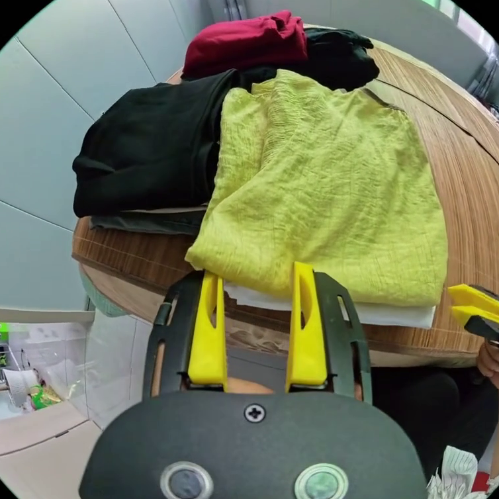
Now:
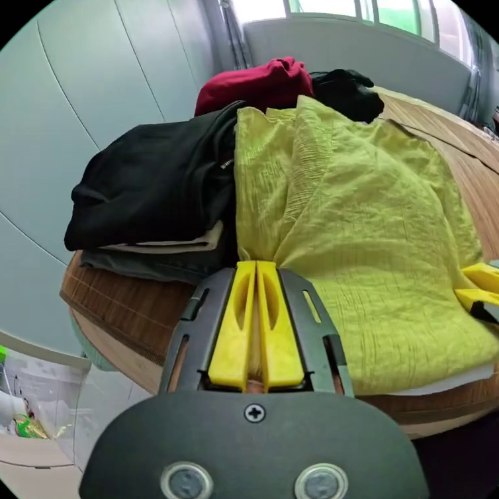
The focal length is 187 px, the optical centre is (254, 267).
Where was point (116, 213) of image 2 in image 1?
[125, 181]
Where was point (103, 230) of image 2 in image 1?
[116, 196]
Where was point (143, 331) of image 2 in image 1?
[158, 275]
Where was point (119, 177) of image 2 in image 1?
[122, 147]
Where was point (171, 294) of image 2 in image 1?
[178, 242]
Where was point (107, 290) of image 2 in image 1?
[120, 246]
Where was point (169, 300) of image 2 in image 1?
[177, 247]
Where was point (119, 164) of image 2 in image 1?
[119, 135]
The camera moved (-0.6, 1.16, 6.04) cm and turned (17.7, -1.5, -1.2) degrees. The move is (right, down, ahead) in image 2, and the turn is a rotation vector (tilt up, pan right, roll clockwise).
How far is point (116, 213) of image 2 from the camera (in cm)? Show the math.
In image 1: (125, 181)
Lens distortion: too large to triangulate
Depth by eye ≈ 19.3 cm
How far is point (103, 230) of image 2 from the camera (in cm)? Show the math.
In image 1: (116, 196)
Lens distortion: too large to triangulate
Depth by eye ≈ 19.4 cm
